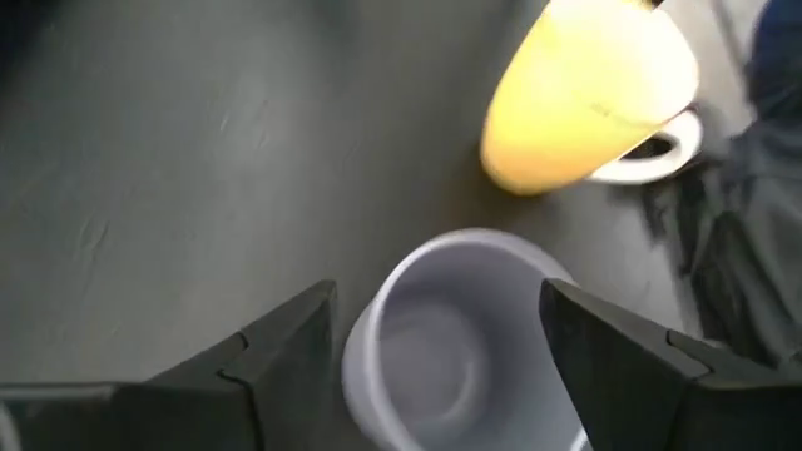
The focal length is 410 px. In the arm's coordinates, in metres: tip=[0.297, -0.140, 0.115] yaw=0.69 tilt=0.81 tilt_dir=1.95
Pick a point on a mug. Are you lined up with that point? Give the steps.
Mug: at (599, 83)
Where the gripper would land, going straight down: (357, 351)
Error right in the image: about 0.085 m
Error up in the image: about 0.110 m
Image right, in the arm's axes = (cos(yaw), sin(yaw)) = (cos(0.69), sin(0.69)) = (0.771, 0.637)
Image up, in the arm's axes = (-sin(yaw), cos(yaw)) = (-0.637, 0.771)
Move = error right * image right + error up * image up = 0.085 * (0.771, 0.637) + 0.110 * (-0.637, 0.771) = (-0.005, 0.139) m
Goal = tip + move = (0.297, -0.140) + (-0.005, 0.139) = (0.292, -0.001) m
Length of the move = sqrt((-0.005)^2 + 0.139^2) = 0.139 m
Lined up (within 0.02 m)? 0.139 >= 0.02, so no
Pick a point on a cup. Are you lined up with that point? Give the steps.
Cup: at (453, 383)
Where the gripper would land, going straight down: (357, 351)
Error right in the image: about 0.050 m
Error up in the image: about -0.014 m
Image right, in the arm's axes = (cos(yaw), sin(yaw)) = (cos(0.69), sin(0.69)) = (0.771, 0.637)
Image up, in the arm's axes = (-sin(yaw), cos(yaw)) = (-0.637, 0.771)
Move = error right * image right + error up * image up = 0.050 * (0.771, 0.637) + (-0.014) * (-0.637, 0.771) = (0.047, 0.021) m
Goal = tip + move = (0.297, -0.140) + (0.047, 0.021) = (0.344, -0.119) m
Length of the move = sqrt(0.047^2 + 0.021^2) = 0.051 m
Lined up (within 0.02 m)? 0.051 >= 0.02, so no
